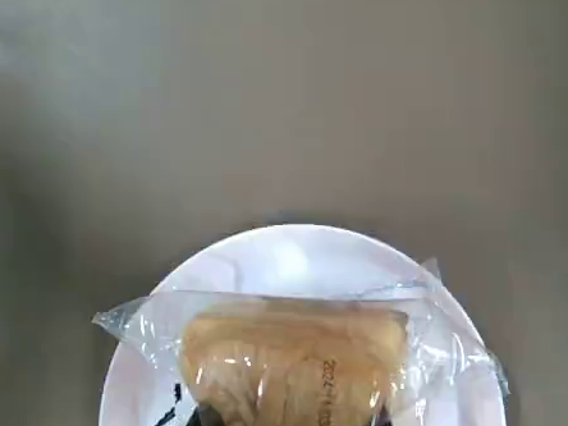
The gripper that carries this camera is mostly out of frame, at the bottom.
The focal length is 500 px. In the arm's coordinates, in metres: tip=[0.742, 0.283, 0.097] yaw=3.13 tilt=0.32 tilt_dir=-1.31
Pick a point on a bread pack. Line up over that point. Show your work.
Bread pack: pixel (292, 371)
Where the gripper would land: (298, 405)
Offset right in the image: about -0.001 m
Offset up in the image: about 0.011 m
Image right, in the arm's axes = (cos(yaw), sin(yaw)) = (cos(3.13), sin(3.13)) = (-1.000, 0.012)
Image up, in the arm's axes = (-sin(yaw), cos(yaw)) = (-0.012, -1.000)
Move = offset right * image right + offset up * image up = -0.001 * (-1.000, 0.012) + 0.011 * (-0.012, -1.000) = (0.001, -0.011) m
Goal = tip + move = (0.742, 0.283) + (0.001, -0.011) = (0.743, 0.272) m
Length of the move = sqrt(0.001^2 + (-0.011)^2) = 0.011 m
Already lined up (within 0.02 m)? 0.011 < 0.02, so yes
